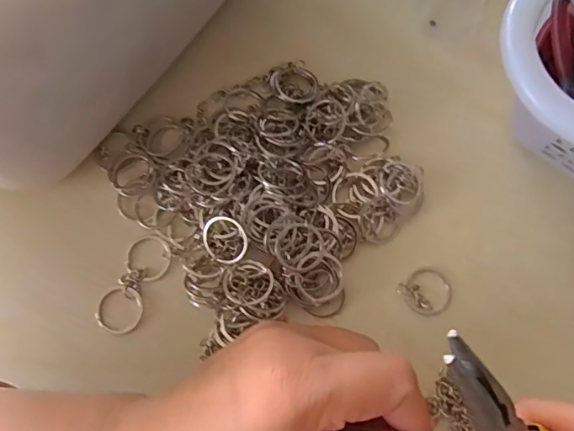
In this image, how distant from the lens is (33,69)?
18.4 centimetres

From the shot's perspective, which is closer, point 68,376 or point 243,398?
point 243,398

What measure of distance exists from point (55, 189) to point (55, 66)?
0.309ft

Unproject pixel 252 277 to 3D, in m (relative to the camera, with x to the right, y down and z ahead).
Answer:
(-0.017, 0.031, 0.250)

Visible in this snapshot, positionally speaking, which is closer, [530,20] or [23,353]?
[530,20]

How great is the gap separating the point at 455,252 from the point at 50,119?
20.6 cm

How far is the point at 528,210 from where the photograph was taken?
26.5cm

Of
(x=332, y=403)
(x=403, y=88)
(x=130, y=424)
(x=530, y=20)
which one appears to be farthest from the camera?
(x=403, y=88)

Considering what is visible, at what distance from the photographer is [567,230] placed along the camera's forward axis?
0.864 ft

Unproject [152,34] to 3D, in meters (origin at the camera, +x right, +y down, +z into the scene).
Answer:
(-0.063, -0.085, 0.237)

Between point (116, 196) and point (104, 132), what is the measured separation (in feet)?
0.114

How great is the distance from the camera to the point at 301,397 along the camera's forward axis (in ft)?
0.493

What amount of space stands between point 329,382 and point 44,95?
0.156m

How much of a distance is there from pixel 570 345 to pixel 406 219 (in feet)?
0.338

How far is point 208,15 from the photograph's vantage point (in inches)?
11.04

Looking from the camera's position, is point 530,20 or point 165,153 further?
point 165,153

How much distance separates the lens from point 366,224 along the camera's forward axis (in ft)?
0.867

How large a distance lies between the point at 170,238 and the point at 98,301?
4.9cm

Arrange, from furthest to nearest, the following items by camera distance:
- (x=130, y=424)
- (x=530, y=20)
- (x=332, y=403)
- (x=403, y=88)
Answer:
(x=403, y=88)
(x=530, y=20)
(x=130, y=424)
(x=332, y=403)

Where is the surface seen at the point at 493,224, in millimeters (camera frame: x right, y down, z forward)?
(109, 5, 265)

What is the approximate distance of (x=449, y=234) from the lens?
0.266m

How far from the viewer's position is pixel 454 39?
0.296 m

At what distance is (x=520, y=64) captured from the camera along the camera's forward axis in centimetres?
20.7
